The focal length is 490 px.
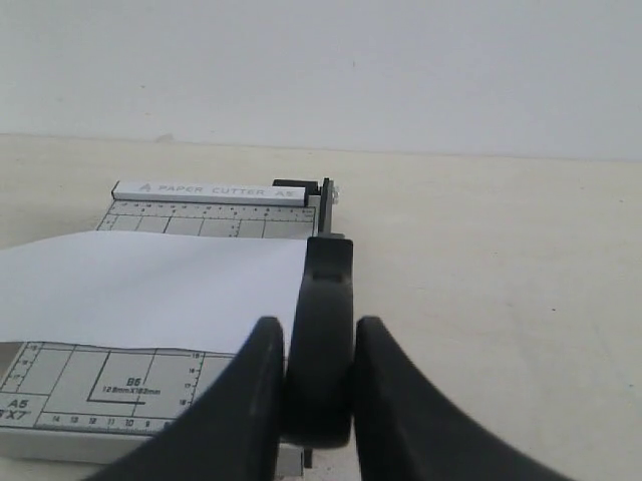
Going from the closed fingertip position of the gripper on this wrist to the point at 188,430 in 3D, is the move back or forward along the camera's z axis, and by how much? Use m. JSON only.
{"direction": "back", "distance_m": 0.049}

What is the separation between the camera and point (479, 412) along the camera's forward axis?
0.32 metres

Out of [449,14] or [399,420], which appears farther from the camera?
[449,14]

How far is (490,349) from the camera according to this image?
1.161 feet

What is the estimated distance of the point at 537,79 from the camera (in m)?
0.49

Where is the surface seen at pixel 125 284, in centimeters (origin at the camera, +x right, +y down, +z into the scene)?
(-13.7, 4.6, 35.0)

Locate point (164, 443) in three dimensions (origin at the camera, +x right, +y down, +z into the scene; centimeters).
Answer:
(-2.1, 3.0, 6.7)

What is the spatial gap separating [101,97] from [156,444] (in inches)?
21.87

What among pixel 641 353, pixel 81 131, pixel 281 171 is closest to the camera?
pixel 641 353

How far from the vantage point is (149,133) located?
0.58 m

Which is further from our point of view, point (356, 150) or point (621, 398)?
point (356, 150)

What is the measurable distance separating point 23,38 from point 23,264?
280 mm

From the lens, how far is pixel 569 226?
1.513ft

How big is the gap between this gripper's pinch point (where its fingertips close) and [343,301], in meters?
0.01

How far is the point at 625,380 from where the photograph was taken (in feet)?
1.09

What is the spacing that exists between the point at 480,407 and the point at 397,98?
0.32m

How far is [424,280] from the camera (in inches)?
16.05

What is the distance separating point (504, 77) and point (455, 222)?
15.8 centimetres

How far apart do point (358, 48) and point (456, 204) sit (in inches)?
7.18

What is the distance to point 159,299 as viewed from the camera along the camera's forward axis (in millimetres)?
340

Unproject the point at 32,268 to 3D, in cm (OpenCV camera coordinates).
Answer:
(-20.8, 3.5, 36.1)

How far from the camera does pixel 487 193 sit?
1.655ft

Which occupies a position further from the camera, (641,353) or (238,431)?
(641,353)

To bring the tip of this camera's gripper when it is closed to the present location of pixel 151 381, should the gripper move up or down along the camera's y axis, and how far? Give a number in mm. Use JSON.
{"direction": "down", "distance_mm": 63}

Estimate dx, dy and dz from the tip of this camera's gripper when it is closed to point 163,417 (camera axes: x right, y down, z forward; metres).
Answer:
(-0.085, 0.077, 0.153)

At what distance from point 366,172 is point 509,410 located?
288 millimetres

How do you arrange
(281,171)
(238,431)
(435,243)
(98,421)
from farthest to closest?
(281,171), (435,243), (98,421), (238,431)
